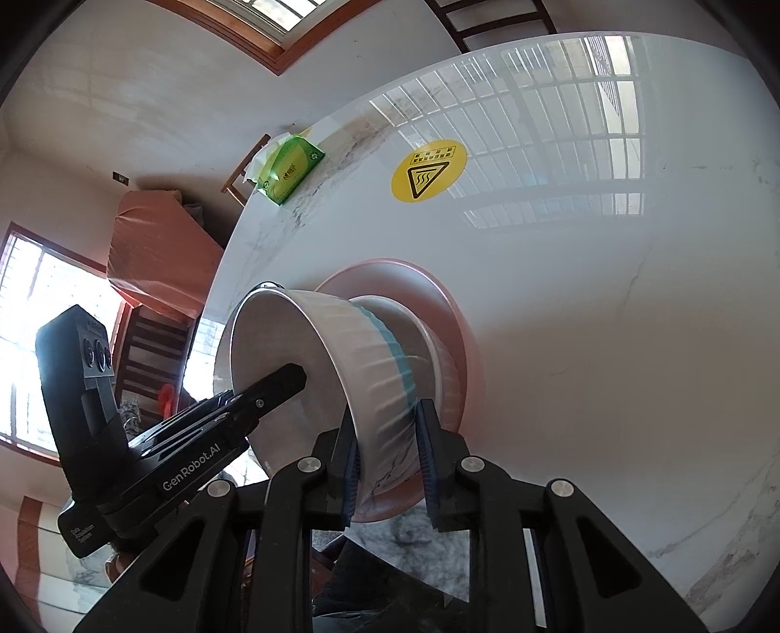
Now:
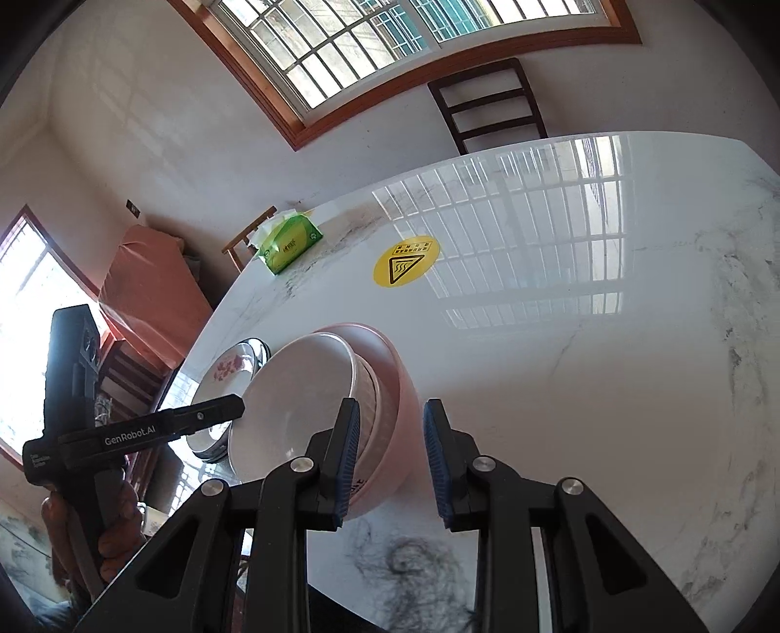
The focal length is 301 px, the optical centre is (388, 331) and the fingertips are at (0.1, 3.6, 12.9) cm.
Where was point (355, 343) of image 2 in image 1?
[388, 283]
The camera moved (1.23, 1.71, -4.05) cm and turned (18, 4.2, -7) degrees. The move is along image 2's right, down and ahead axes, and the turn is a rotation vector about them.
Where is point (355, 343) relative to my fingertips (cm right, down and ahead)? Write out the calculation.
Same point in image 1: (388, 283)
Lens distortion: small
Corrected for the turn = (388, 283) rotated by (-18, -4.2, 7) degrees = (366, 377)
Shift in y = 377 − 343 = 34 px
Pixels from centre = 377 − 331 = 46 px
Depth = (focal length × move down − pixels from centre × move ahead) ÷ shift = (301 × 1.71 − 46 × (-4.05)) ÷ 34 = (514.71 − (-186.3)) ÷ 34 = 701.01 ÷ 34 = 20.6 cm
Right of the camera = (x − centre x) × depth ÷ focal length = (355 − 388) × 20.6 ÷ 301 = -2.3 cm
Down from the camera = (y − centre y) × depth ÷ focal length = (343 − 331) × 20.6 ÷ 301 = 0.8 cm
Offset = (right, down, depth) − fingertips = (-2.3, 0.8, 20.6) − (0.1, 3.6, 12.9) = (-2.4, -2.8, 7.7) cm
Between the fingers? no
